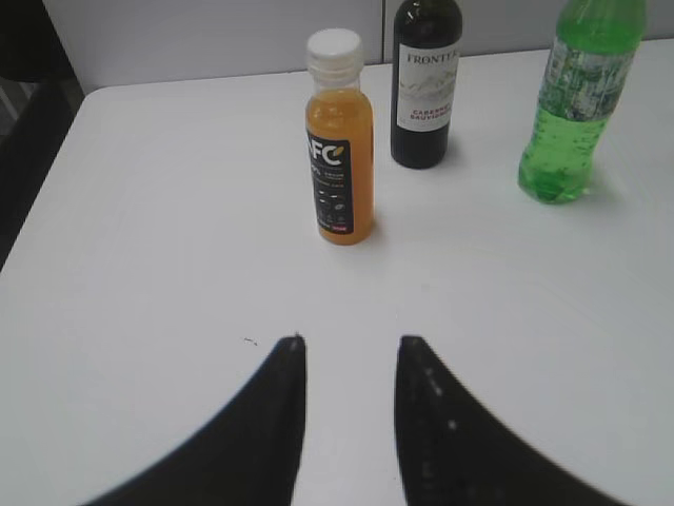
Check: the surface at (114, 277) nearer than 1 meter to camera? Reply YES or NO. YES
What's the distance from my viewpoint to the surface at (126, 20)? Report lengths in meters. 0.611 meters
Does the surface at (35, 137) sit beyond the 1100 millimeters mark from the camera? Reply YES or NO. NO
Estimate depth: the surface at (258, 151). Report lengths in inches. 22.6 inches
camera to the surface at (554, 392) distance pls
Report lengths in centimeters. 37.0 centimeters
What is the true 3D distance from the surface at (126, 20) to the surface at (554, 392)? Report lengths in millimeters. 593 millimeters
